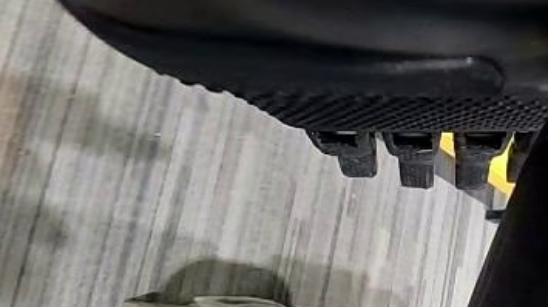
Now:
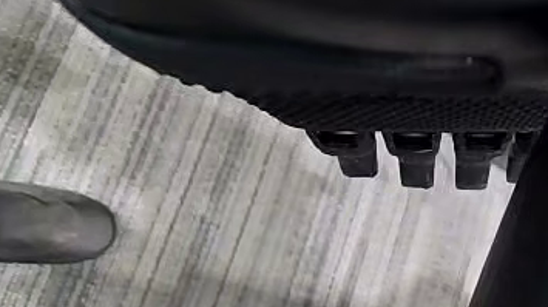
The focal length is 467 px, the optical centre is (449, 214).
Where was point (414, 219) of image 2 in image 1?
[239, 149]
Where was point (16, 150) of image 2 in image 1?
out of view
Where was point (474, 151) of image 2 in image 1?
on the gripper
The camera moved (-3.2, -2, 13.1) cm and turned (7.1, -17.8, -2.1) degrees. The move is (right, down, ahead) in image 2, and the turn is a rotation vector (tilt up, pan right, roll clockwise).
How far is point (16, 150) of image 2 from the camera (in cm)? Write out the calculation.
Match in image 1: out of view, so can't triangulate
Depth by eye ≈ 40.8 cm
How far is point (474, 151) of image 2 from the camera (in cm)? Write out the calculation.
Match in image 1: it moves with the camera, so can't triangulate
Depth by eye ≈ 14.8 cm
